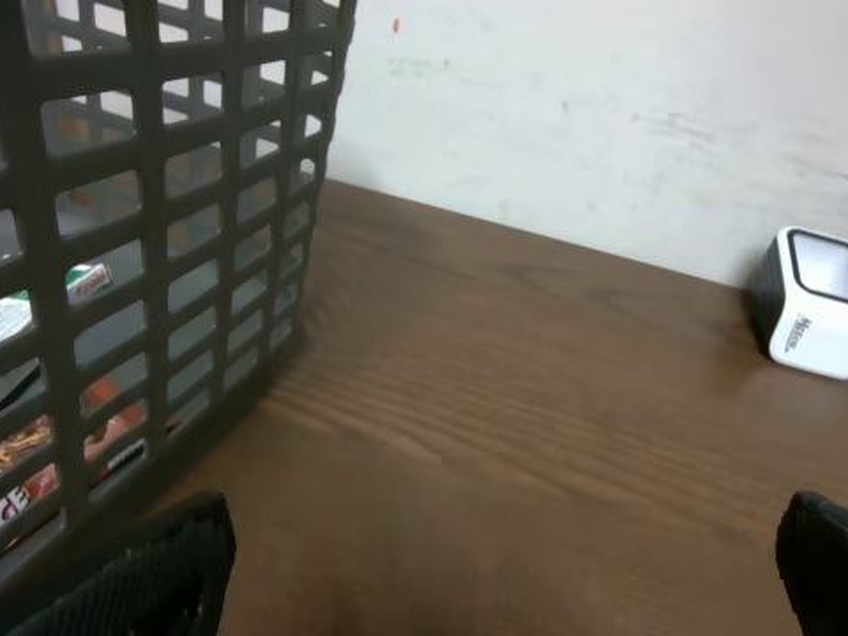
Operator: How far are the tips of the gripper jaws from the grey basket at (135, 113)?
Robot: I'd put it at 14.6 centimetres.
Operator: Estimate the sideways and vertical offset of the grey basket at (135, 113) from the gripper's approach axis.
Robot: It's 9.9 centimetres left and 5.4 centimetres up in the gripper's frame.
